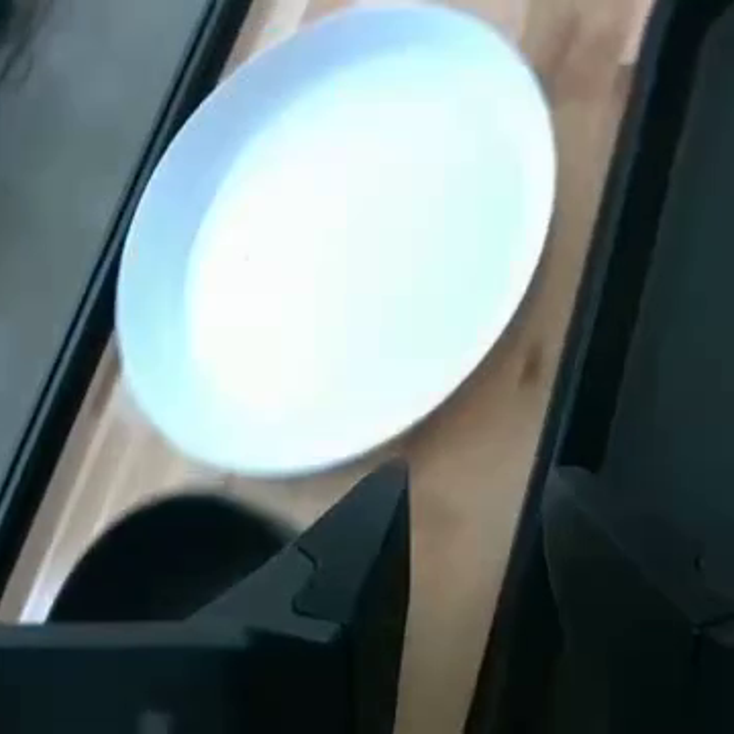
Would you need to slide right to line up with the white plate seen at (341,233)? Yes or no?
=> No
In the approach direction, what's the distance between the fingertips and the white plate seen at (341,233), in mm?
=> About 322 millimeters
